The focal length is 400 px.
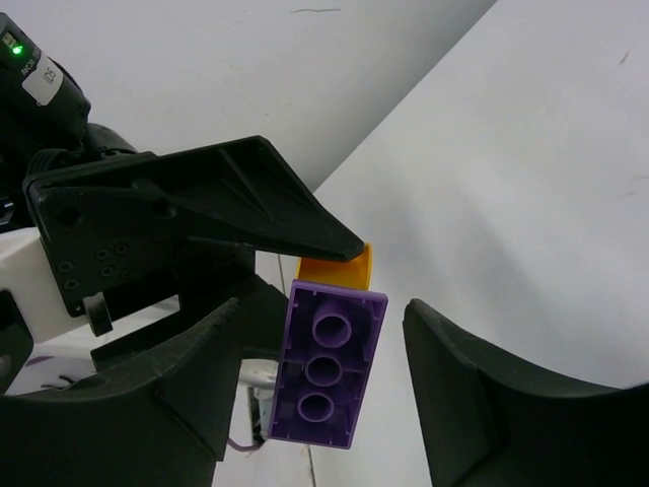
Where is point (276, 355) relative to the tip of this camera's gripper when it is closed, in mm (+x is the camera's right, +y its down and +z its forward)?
(-26, 33, 58)

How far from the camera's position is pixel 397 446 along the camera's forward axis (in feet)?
1.41

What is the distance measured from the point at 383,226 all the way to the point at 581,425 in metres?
0.52

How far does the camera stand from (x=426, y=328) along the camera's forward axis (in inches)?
4.54

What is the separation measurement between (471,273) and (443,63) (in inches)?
13.34

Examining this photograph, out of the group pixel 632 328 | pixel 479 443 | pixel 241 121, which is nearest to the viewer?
pixel 479 443

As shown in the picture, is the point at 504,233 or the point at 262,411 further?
the point at 262,411

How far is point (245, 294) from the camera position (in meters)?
0.24

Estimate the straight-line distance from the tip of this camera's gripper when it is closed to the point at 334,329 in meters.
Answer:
0.01

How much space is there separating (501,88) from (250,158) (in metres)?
0.42

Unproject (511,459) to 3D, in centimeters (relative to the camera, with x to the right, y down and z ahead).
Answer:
(2.9, 3.4, 6.4)

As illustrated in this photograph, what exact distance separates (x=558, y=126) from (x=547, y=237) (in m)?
0.13

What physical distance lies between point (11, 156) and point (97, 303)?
86 mm

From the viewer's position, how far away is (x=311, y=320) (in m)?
0.14

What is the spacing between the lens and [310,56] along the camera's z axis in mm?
641

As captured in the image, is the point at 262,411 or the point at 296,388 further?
the point at 262,411

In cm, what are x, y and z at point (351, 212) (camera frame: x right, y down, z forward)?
(3.5, -5.3, 63.4)

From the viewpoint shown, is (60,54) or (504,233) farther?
(60,54)

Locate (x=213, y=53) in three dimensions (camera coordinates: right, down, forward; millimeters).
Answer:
(-179, -297, 609)

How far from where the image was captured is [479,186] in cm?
46.8

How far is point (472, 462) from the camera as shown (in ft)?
0.26

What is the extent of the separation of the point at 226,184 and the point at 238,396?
58.6cm

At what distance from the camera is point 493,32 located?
53.4cm

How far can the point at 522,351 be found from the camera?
0.37 m

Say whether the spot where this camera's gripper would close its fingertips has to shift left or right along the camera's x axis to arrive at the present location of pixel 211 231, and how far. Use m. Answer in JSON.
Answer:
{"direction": "left", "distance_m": 0.047}

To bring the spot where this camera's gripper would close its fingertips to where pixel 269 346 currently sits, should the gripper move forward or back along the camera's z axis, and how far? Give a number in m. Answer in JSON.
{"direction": "forward", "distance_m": 0.058}

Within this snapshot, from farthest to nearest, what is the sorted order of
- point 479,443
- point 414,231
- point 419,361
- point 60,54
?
point 60,54 > point 414,231 > point 419,361 > point 479,443
